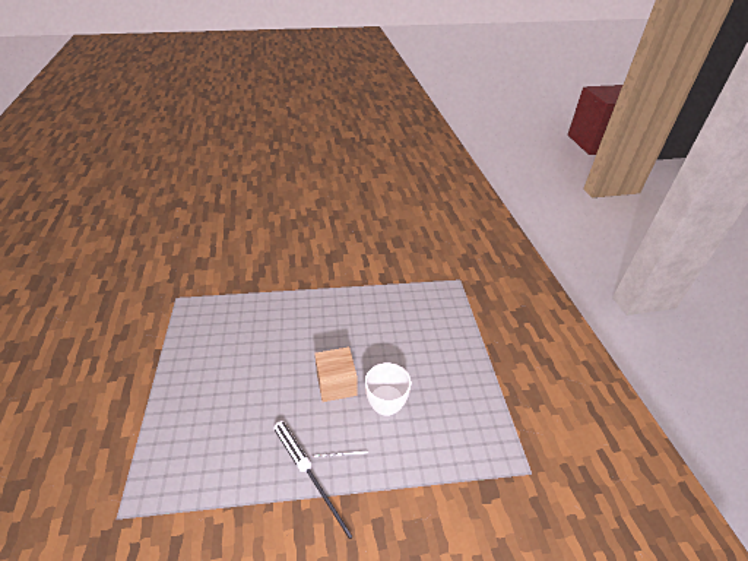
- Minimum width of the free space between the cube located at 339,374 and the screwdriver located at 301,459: 0.049m
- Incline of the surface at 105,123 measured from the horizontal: 0°
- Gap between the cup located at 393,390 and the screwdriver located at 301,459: 0.088m
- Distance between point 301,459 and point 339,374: 0.098m
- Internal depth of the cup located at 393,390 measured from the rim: 0.035m
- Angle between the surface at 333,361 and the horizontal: 0°
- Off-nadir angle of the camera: 47°
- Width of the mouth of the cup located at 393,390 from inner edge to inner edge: 0.048m
